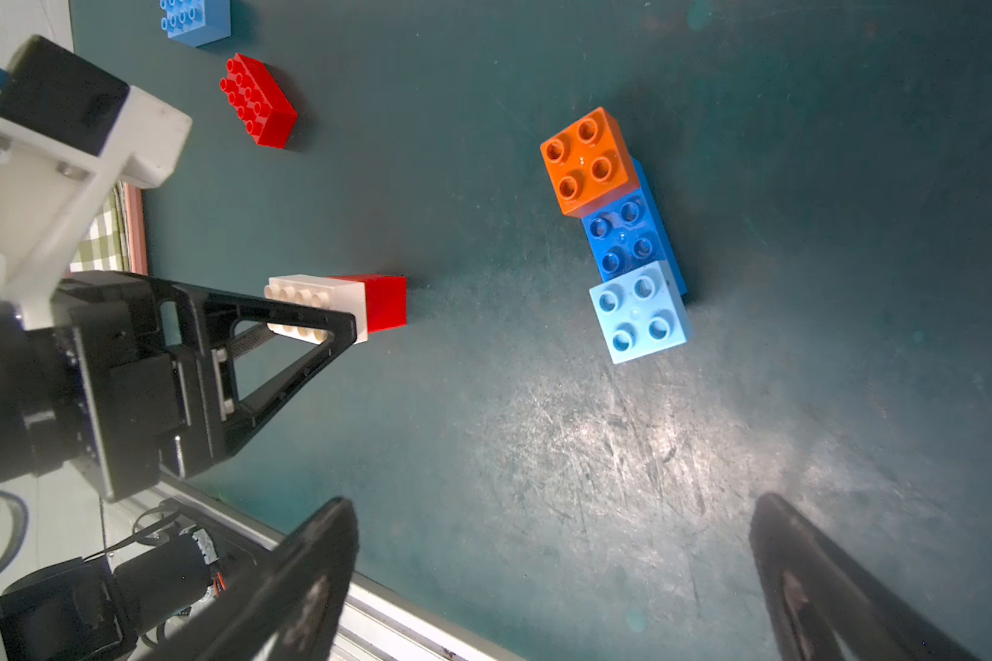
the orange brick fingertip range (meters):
0.133
